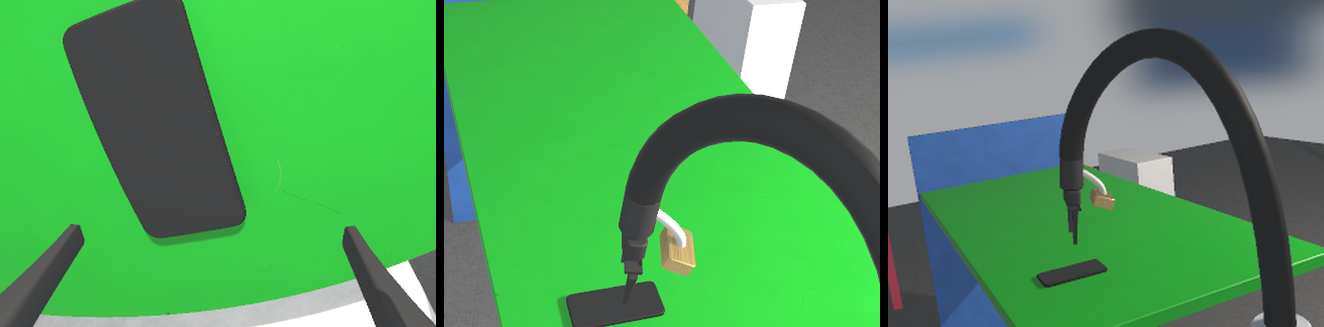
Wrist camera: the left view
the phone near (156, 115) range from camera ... 16.2 centimeters.
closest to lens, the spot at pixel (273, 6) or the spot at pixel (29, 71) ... The spot at pixel (273, 6).
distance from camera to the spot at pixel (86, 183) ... 19.9 centimeters.
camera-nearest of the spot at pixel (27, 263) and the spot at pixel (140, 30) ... The spot at pixel (140, 30).
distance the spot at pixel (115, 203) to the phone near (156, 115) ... 7.7 centimeters.
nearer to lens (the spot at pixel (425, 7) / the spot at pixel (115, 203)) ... The spot at pixel (425, 7).
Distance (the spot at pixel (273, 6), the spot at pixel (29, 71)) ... 14.7 centimeters.
